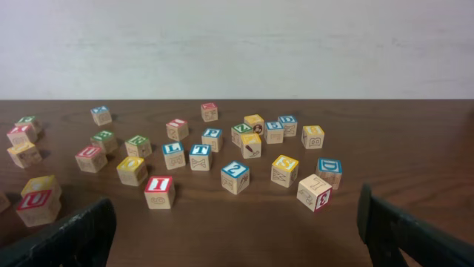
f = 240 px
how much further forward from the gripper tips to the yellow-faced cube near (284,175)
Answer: About 21.3 centimetres.
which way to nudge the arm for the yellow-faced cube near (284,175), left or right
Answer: Right.
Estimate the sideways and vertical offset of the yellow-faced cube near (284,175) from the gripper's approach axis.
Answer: 6.9 centimetres right and 12.6 centimetres down.
